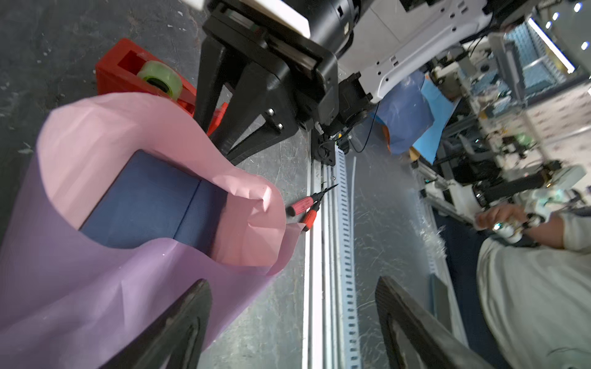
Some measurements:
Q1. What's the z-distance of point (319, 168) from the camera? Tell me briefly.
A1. 19.1 in or so.

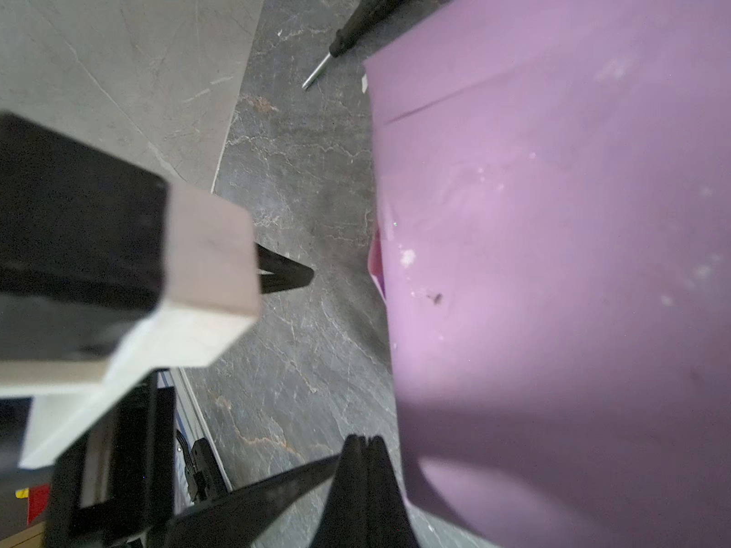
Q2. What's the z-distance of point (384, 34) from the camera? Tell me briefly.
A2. 7.2 in or so.

